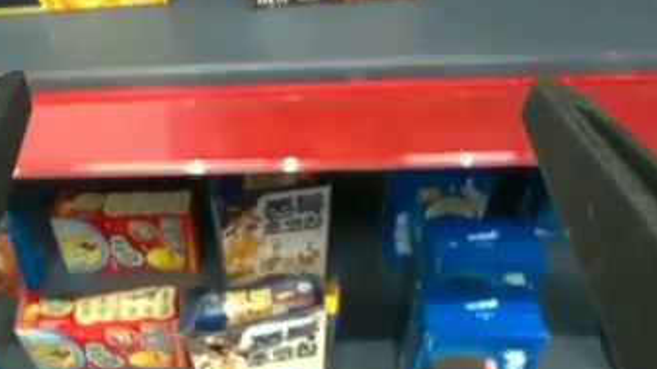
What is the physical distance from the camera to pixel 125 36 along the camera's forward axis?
0.977 feet

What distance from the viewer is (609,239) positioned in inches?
4.18

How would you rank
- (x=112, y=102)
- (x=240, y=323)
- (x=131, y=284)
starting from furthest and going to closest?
1. (x=131, y=284)
2. (x=240, y=323)
3. (x=112, y=102)

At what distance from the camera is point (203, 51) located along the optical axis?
0.294 metres

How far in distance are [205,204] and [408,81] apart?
38.7 centimetres

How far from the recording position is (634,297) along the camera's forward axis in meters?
0.101

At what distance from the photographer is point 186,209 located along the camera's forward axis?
1.999 feet

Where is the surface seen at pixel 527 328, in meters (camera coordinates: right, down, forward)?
(0.142, 0.104, 0.514)

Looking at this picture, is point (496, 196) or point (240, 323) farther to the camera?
point (496, 196)

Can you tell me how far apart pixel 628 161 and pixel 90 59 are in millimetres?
238

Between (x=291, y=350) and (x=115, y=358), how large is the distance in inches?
6.75

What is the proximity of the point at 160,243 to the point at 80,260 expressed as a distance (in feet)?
0.288

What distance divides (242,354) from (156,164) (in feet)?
0.797

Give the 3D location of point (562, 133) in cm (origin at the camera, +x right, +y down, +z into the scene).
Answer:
(3.9, -0.9, 11.8)

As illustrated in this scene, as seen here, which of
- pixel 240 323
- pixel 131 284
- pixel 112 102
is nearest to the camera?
pixel 112 102

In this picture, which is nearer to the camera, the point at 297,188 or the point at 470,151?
the point at 470,151

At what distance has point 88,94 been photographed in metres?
0.276

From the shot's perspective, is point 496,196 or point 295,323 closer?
point 295,323

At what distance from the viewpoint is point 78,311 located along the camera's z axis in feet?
1.756

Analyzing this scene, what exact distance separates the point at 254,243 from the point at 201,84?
0.323 metres

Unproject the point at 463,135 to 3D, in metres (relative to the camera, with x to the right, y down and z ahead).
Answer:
(0.059, -0.022, 0.304)

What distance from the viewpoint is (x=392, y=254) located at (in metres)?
0.677

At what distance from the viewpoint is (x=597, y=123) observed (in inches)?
4.58
